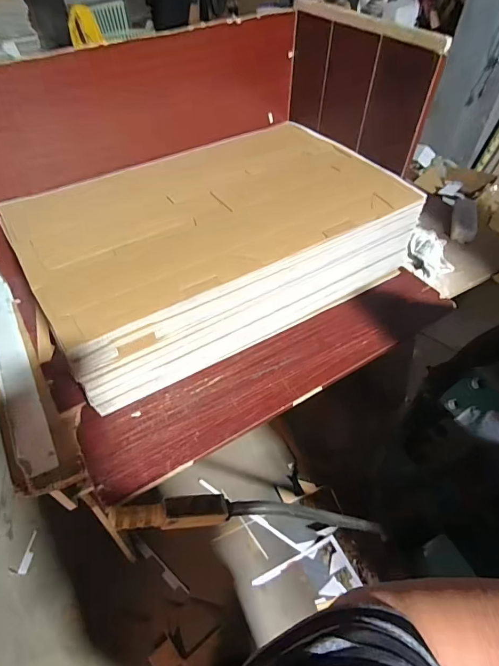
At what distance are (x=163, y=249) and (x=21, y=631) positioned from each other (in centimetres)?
125.7

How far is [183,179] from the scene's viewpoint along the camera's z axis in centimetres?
82.3

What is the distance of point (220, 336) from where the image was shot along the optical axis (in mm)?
732

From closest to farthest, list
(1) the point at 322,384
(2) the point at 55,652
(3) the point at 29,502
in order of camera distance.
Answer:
(1) the point at 322,384, (2) the point at 55,652, (3) the point at 29,502

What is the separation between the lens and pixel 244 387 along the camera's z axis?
2.371 feet

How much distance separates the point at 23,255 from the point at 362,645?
70.7cm

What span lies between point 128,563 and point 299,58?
58.74 inches

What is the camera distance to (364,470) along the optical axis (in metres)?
1.494

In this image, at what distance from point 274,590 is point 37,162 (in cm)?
133.8

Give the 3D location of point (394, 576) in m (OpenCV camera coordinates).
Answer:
(0.446, 0.755, 1.179)

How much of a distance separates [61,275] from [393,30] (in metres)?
0.748

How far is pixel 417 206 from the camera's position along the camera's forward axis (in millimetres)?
812

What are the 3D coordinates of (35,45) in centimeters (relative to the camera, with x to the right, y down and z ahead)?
(-79.5, -106.0, 147.9)

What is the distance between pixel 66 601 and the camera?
45.31 inches

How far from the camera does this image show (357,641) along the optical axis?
0.211 metres

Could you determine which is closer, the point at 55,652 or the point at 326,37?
the point at 326,37

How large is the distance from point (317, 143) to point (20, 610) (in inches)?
62.86

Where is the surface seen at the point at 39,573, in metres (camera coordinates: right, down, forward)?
(-0.692, 0.795, 1.219)

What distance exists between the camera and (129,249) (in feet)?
2.350

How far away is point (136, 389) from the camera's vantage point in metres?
0.684

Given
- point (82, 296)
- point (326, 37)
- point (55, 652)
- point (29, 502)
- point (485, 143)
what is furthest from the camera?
point (485, 143)

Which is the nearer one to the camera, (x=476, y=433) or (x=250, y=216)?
(x=476, y=433)

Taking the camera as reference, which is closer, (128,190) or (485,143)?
(128,190)
